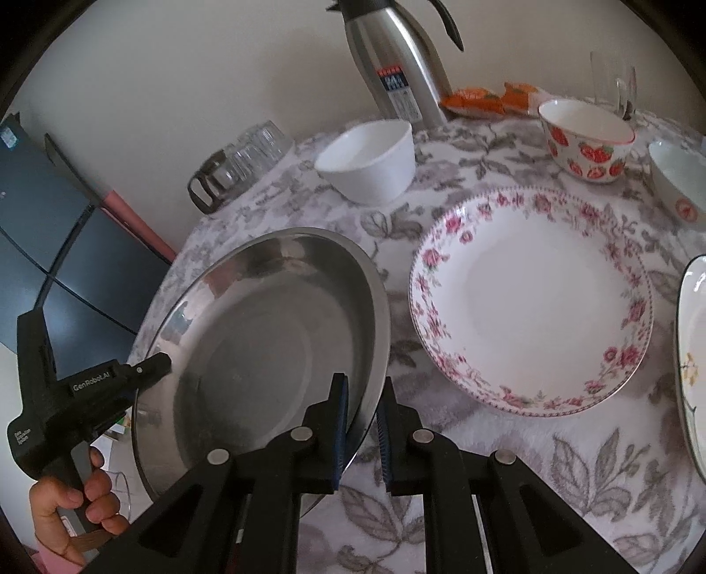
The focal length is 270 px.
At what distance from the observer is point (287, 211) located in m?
0.38

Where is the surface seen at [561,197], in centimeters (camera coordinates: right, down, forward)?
(16.6, -9.3, 16.0)

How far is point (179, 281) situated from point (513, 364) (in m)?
0.57

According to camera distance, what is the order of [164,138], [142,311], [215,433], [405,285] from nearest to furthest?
1. [215,433]
2. [405,285]
3. [164,138]
4. [142,311]

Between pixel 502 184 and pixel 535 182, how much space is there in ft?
0.12

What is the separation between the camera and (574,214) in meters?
0.16

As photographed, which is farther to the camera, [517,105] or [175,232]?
[175,232]

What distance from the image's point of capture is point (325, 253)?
187 mm

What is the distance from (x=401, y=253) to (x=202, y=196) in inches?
20.84

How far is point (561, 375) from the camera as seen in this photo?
129mm

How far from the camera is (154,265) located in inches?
44.81

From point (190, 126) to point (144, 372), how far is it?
0.79 m

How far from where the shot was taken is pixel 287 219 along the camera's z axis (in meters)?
0.36

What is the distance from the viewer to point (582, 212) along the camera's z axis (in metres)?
0.15

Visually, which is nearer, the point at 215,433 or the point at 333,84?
the point at 215,433

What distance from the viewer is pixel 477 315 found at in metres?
0.18

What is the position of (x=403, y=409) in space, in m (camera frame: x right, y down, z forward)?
(0.017, 0.036, 0.093)

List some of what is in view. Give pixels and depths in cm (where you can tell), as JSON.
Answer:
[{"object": "steel thermos jug", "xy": [397, 62]}, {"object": "pink-flowered white plate", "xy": [534, 305], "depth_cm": 15.9}, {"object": "strawberry bowl", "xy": [587, 141]}, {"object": "plain white bowl", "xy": [371, 161]}]
